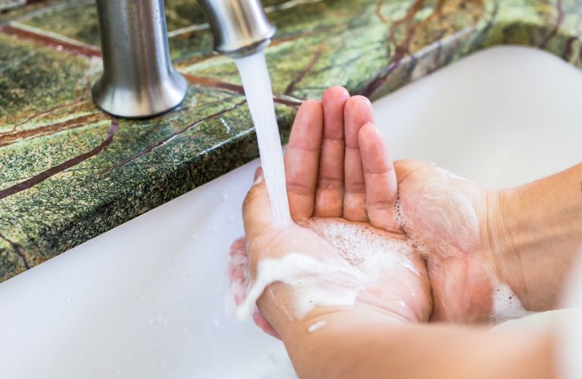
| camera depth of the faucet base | 0.504m |
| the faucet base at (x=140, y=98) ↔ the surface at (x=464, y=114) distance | 0.235m |
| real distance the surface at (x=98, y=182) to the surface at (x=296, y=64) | 0.166m |
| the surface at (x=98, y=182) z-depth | 0.460m |
